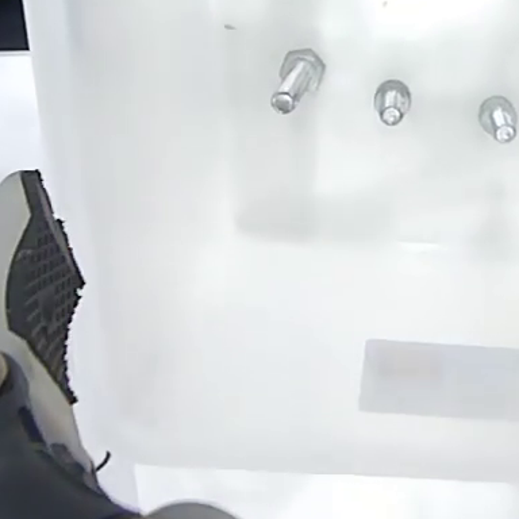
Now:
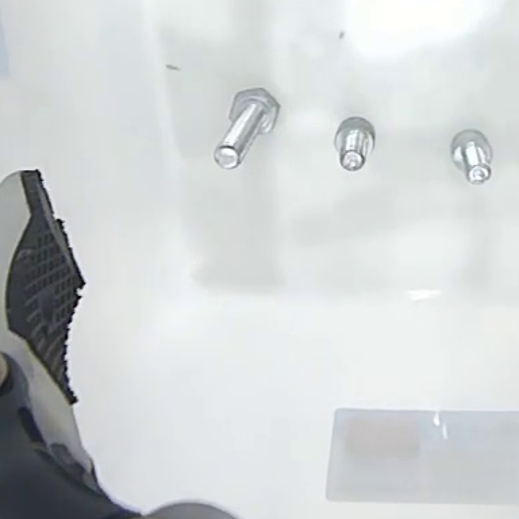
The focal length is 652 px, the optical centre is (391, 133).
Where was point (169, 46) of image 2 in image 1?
[229, 6]
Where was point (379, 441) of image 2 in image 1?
[406, 367]
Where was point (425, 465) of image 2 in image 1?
[448, 389]
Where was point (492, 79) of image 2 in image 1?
out of view
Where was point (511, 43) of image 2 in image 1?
out of view
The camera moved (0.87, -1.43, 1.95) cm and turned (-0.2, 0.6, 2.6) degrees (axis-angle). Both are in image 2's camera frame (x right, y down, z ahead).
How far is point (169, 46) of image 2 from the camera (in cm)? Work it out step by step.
Same point in image 1: (229, 6)
Lens distortion: small
With the camera's turn undone = (229, 6) rotated by (0.2, -0.6, -2.6) degrees = (216, 11)
Parallax in x = 216 - 169 = 47 px
Pixels from centre = 216 - 391 = -175 px
Depth = (focal length × move right - pixels from centre × move ahead) / parallax = (652 × 0.87 - (-175) × 1.95) / 47 = (567.24 - (-341.25)) / 47 = 908.49 / 47 = 19.3 cm
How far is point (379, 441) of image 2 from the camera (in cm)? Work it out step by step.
Same point in image 1: (406, 367)
Lens distortion: small
With the camera's turn undone = (406, 367) rotated by (0.2, -0.6, -2.6) degrees = (410, 364)
Parallax in y = 364 - 441 = -77 px
Pixels from centre = 364 - 133 = 231 px
Depth = (focal length × move down - pixels from centre × move ahead) / parallax = (652 × (-1.43) - 231 × 1.95) / (-77) = (-932.36 - 450.45) / (-77) = -1382.81 / (-77) = 18.0 cm
